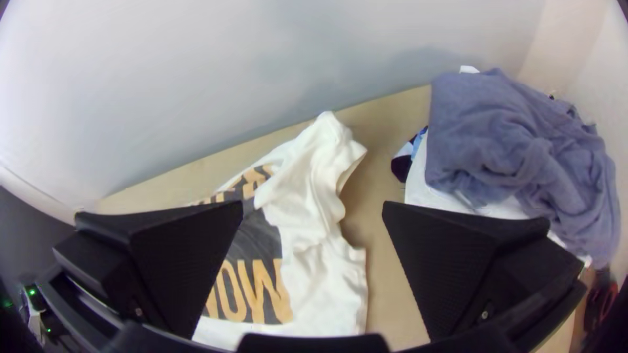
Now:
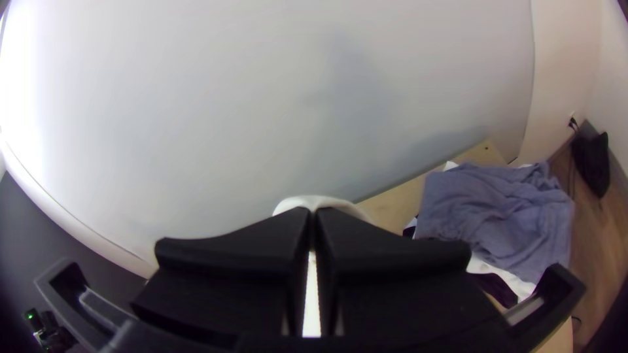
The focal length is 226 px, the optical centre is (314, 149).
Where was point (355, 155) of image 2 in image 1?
[316, 47]
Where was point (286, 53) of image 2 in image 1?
out of view
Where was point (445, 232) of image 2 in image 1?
[494, 162]
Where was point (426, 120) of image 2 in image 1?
[421, 21]
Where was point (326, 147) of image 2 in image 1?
[274, 25]
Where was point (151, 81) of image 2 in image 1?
out of view
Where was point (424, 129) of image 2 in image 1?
[416, 33]
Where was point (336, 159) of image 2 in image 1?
[287, 48]
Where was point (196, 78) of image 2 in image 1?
out of view
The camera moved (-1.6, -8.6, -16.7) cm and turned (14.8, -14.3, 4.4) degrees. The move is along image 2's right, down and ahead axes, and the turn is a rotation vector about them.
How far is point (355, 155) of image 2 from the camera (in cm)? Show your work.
In image 1: (316, 47)
Lens distortion: too large to triangulate
Depth by eye ≈ 50.2 cm
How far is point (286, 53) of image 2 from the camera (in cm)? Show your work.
In image 1: out of view, so can't triangulate
Depth by eye ≈ 33.6 cm
